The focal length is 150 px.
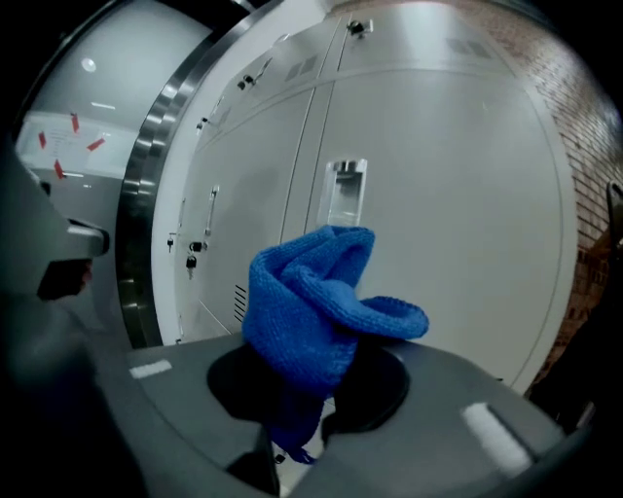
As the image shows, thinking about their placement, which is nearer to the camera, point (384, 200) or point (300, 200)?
point (384, 200)

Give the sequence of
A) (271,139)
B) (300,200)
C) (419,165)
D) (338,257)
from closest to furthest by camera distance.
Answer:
(338,257), (419,165), (300,200), (271,139)

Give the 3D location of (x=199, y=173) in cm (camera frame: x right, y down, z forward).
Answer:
(-35.3, -23.3, 36.2)

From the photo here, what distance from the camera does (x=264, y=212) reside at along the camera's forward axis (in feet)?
0.615

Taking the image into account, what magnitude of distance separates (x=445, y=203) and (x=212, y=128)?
0.640 metres

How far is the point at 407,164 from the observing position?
10.3 centimetres

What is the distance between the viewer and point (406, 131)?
0.329ft

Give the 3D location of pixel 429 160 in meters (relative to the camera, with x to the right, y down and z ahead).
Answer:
(0.098, -0.074, 0.092)

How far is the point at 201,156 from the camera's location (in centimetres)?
37.2

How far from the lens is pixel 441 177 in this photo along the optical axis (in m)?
0.089

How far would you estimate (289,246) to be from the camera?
73 mm

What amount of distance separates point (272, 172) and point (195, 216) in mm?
313

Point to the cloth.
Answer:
[312,312]

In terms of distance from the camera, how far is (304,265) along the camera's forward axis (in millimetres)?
68

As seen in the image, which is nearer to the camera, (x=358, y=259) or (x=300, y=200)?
(x=358, y=259)

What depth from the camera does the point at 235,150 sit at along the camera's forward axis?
247 millimetres

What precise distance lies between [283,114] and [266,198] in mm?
145

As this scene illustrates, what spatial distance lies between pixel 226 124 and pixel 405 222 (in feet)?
1.607
